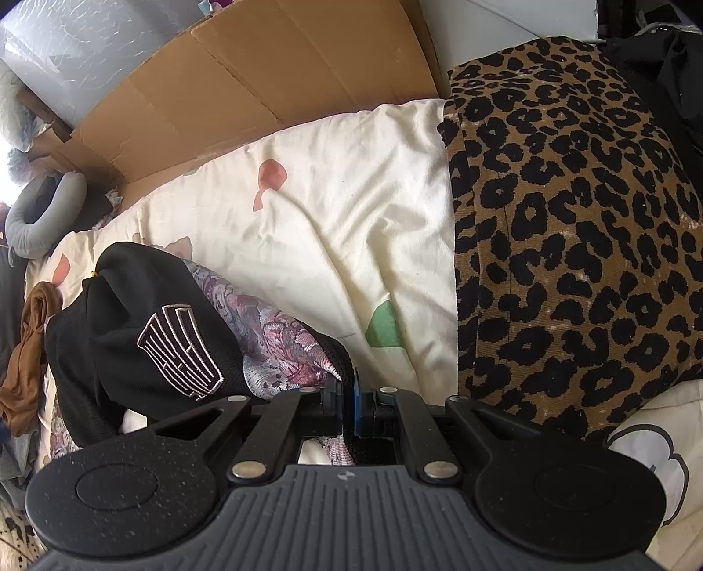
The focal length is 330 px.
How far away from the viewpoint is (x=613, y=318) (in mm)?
139

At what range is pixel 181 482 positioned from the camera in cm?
4.8

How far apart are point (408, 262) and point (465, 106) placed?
0.132 m

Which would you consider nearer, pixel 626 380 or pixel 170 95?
pixel 626 380

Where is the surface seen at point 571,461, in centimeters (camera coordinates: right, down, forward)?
(4.6, 3.4, 5.1)

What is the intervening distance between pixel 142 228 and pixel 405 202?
0.425 meters

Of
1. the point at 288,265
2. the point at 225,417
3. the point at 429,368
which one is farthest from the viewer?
the point at 288,265

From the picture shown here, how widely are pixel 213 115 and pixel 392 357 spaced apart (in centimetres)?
44.9

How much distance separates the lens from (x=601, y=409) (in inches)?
5.46

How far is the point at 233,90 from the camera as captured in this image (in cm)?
36.4

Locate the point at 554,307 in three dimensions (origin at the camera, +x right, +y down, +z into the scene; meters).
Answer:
(0.110, 0.004, 0.154)

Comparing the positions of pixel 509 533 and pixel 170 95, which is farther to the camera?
pixel 170 95

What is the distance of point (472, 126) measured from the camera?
19.4 centimetres

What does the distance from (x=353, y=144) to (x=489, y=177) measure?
0.611ft

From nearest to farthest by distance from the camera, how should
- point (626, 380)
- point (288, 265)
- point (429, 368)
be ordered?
point (626, 380) → point (429, 368) → point (288, 265)

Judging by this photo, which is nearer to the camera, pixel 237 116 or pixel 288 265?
pixel 288 265

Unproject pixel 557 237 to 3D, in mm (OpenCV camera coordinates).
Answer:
(115, -34, 155)

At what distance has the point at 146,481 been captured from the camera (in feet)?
0.149

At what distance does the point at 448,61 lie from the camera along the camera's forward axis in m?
0.277

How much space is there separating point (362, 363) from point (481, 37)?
34.0cm

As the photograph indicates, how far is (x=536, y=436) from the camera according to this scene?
63mm

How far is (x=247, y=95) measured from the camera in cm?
37.0

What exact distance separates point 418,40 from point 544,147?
200 millimetres
